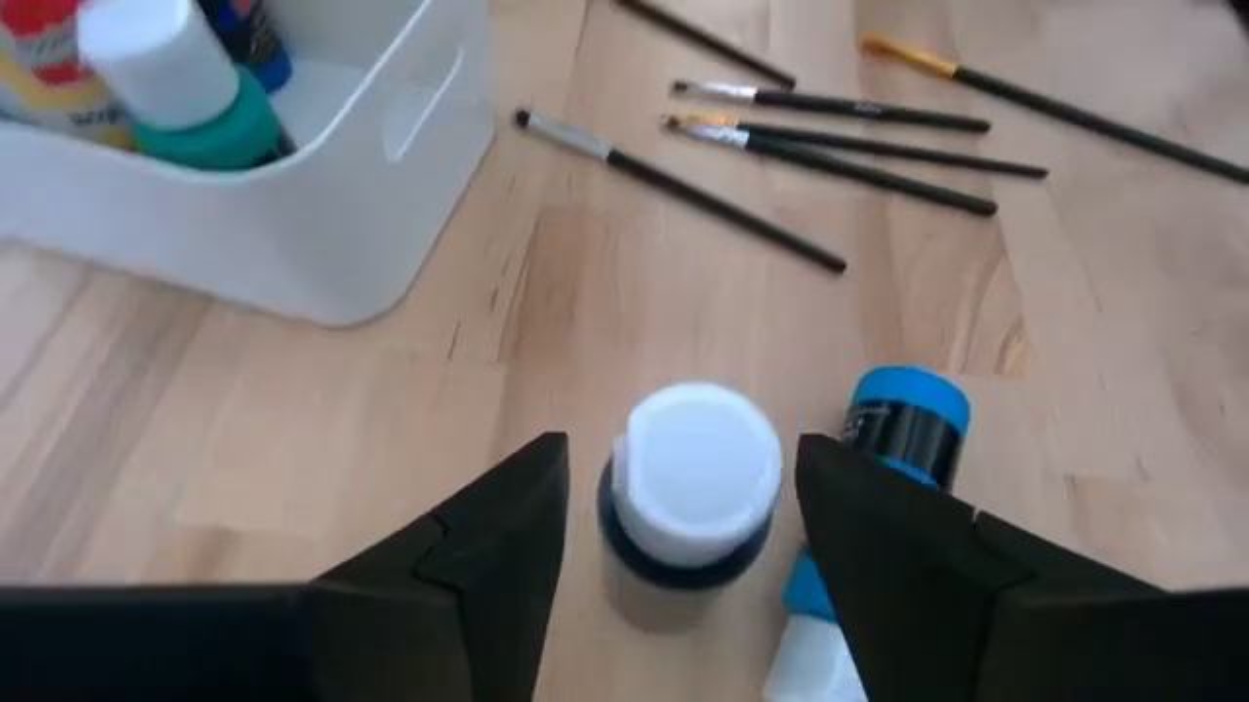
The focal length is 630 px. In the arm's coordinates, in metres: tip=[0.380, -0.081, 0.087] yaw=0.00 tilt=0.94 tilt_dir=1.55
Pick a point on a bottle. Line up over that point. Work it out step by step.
Bottle: pixel (192, 96)
Going straight down, the gripper lands at: (656, 591)
Gap right in the image ≈ -0.115 m
Gap up in the image ≈ 0.090 m
Image right, in the arm's axes = (cos(yaw), sin(yaw)) = (cos(0.00), sin(0.00)) = (1.000, 0.000)
Image up, in the arm's axes = (-sin(yaw), cos(yaw)) = (0.000, 1.000)
Move = gap right × image right + gap up × image up = -0.115 × (1.000, 0.000) + 0.090 × (0.000, 1.000) = (-0.115, 0.090) m
Goal = tip + move = (0.380, -0.081) + (-0.115, 0.090) = (0.265, 0.009) m
Length of the move = √((-0.115)² + 0.090²) = 0.146 m
Lined up before the move (within 0.02 m)? 0.146 ≥ 0.02, so no
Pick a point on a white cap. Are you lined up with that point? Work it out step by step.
White cap: pixel (149, 45)
Going straight down, the gripper lands at: (656, 591)
Gap right in the image ≈ -0.117 m
Gap up in the image ≈ 0.090 m
Image right, in the arm's axes = (cos(yaw), sin(yaw)) = (cos(0.00), sin(0.00)) = (1.000, 0.000)
Image up, in the arm's axes = (-sin(yaw), cos(yaw)) = (0.000, 1.000)
Move = gap right × image right + gap up × image up = -0.117 × (1.000, 0.000) + 0.090 × (0.000, 1.000) = (-0.117, 0.090) m
Goal = tip + move = (0.380, -0.081) + (-0.117, 0.090) = (0.263, 0.009) m
Length of the move = √((-0.117)² + 0.090²) = 0.148 m
Lined up (within 0.02 m)? 0.148 ≥ 0.02, so no
